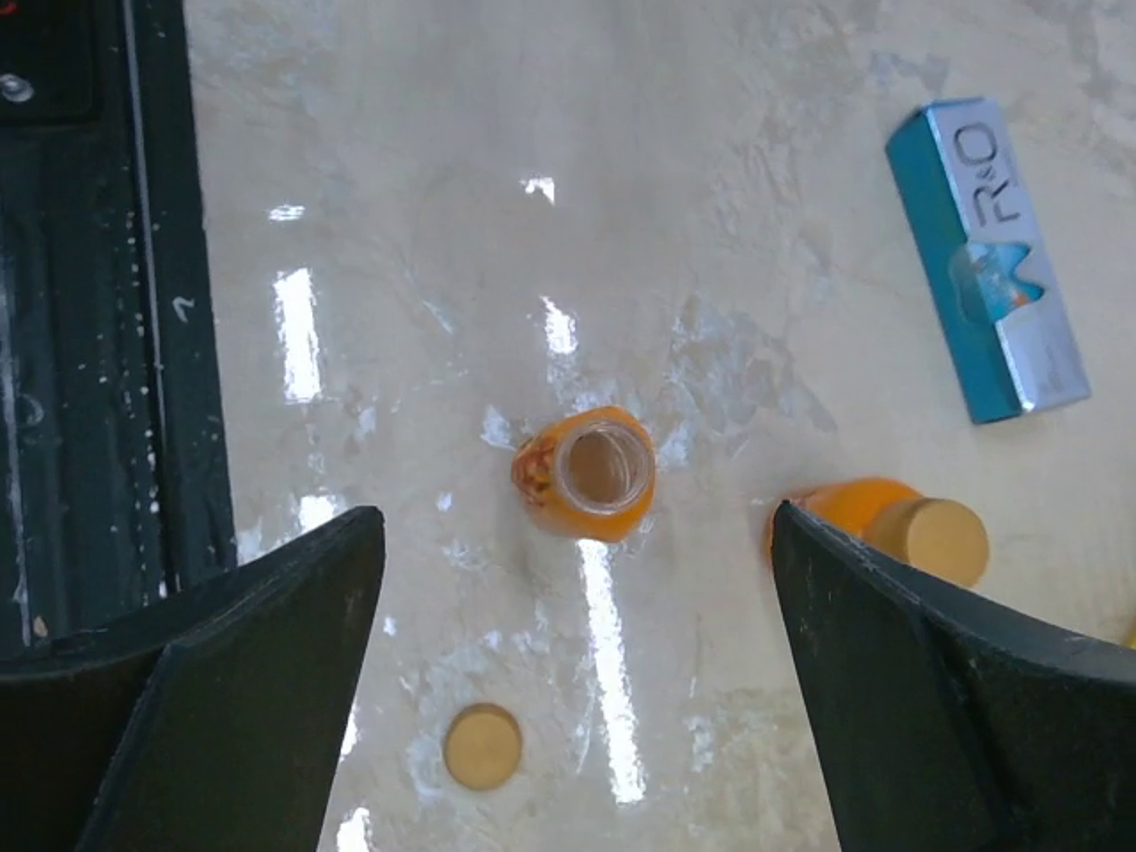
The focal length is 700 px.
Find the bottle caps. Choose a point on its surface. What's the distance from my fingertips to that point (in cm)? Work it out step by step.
Where the fingertips would meet: at (575, 520), depth ≈ 14.9 cm
Bottle caps: at (481, 746), depth ≈ 35.0 cm
Ahead = object depth − fingertip depth = 35.0 − 14.9 = 20.1 cm
Right of the fingertips ≈ -4.9 cm
Down from the fingertips ≈ 13.8 cm
Straight-line distance = √(ahead² + right² + down²) = √(20.1² + (-4.9)² + 13.8²) = 24.9 cm
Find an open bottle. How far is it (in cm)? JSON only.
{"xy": [588, 476], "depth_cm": 27.9}
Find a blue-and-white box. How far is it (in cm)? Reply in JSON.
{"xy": [987, 261], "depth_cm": 39.5}
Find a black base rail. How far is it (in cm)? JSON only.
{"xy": [105, 320], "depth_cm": 35.8}
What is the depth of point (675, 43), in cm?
42.7
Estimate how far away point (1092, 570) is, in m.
0.42
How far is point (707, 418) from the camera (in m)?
0.40
